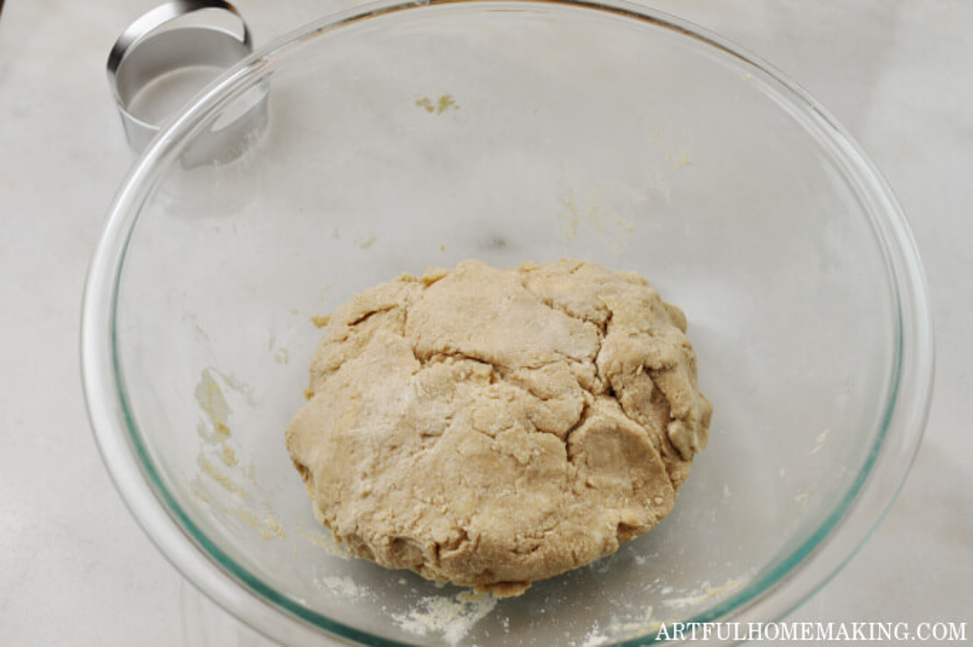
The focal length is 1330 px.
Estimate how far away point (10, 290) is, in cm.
61.6
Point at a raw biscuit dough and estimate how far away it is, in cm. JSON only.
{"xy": [500, 421], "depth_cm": 50.8}
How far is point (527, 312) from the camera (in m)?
0.54
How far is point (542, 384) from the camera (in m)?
0.52
